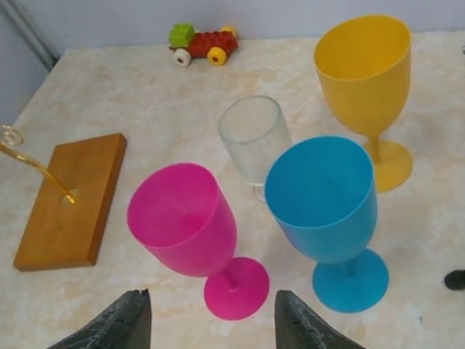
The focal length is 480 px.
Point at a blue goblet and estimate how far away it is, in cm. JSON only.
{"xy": [319, 188], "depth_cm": 39.8}
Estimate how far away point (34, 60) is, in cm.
94.0
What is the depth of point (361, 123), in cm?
44.1
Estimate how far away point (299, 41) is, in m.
0.701
